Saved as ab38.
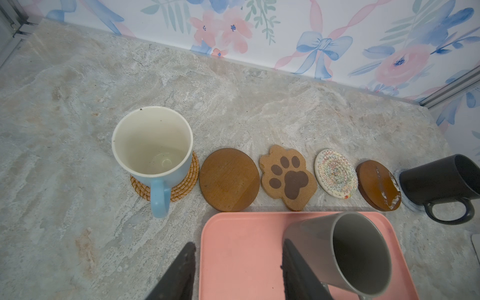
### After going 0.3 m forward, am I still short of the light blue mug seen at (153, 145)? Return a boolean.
False

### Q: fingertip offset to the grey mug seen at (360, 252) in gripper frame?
Right by 0.169 m, then down by 0.123 m, then forward by 0.083 m.

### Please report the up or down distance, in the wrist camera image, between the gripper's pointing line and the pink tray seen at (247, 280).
Down by 0.181 m.

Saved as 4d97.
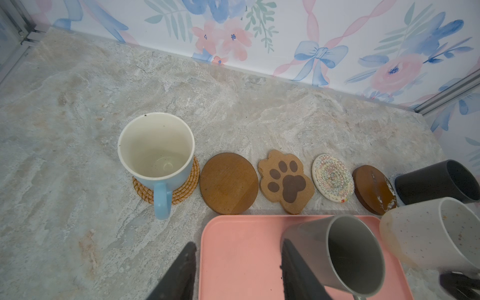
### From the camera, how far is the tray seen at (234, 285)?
About 0.250 m.

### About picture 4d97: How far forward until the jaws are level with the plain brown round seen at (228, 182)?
About 0.188 m.

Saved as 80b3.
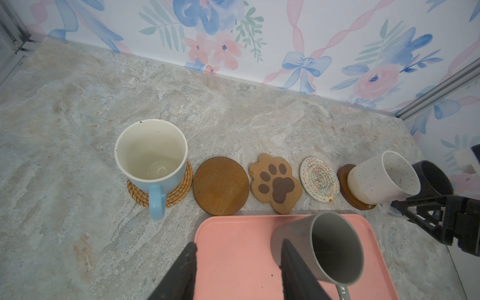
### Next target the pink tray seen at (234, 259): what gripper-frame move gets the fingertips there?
Left by 0.001 m, then down by 0.182 m, then forward by 0.113 m.

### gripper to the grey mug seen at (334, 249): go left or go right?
Right.

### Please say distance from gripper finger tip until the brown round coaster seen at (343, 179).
About 0.412 m.

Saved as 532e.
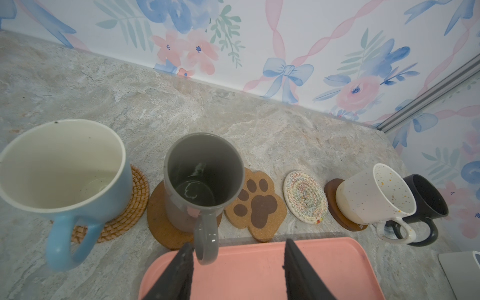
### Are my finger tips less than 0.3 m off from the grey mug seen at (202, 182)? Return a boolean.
True

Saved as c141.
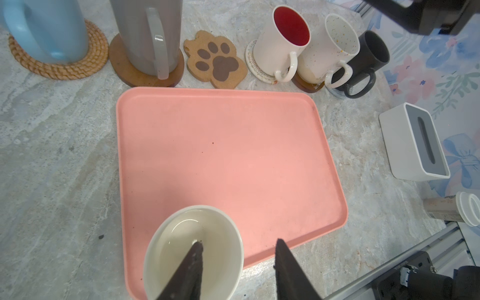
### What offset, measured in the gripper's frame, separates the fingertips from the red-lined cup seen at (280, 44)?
Right by 0.081 m, then up by 0.116 m, then forward by 0.281 m.

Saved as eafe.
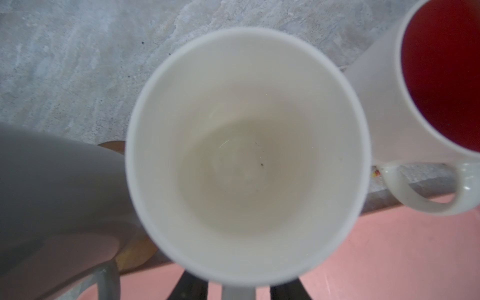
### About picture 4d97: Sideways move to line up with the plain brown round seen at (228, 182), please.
Left by 0.012 m.

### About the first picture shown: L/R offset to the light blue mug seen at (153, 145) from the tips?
Left by 0.121 m.

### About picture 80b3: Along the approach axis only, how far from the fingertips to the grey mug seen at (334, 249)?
About 0.106 m.

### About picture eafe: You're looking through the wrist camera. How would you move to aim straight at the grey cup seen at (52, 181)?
Left by 0.066 m, then up by 0.052 m.

